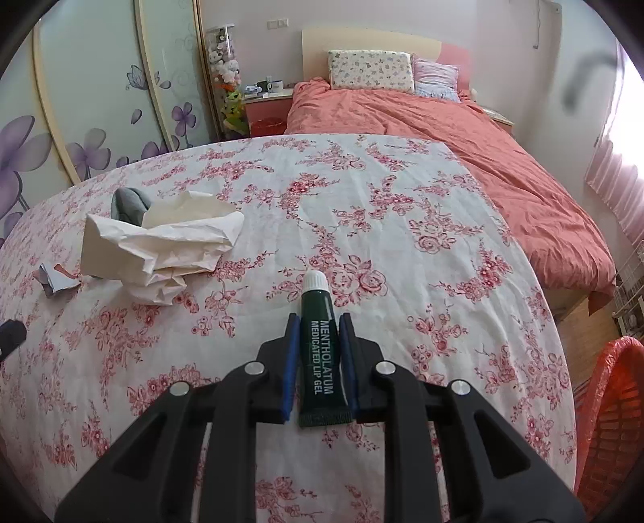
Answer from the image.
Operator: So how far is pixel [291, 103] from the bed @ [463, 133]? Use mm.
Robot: About 1263 millimetres apart.
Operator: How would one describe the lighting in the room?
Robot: Bright, with daylight from the right
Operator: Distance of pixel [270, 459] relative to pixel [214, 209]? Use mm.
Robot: Estimated: 157 millimetres.
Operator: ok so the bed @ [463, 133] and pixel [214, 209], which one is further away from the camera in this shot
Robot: the bed @ [463, 133]
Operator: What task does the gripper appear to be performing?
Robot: Grasping a dark green tube
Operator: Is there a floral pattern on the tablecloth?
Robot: Yes, there is.
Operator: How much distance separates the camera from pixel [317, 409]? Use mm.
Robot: It's roughly 89 millimetres from the lens.
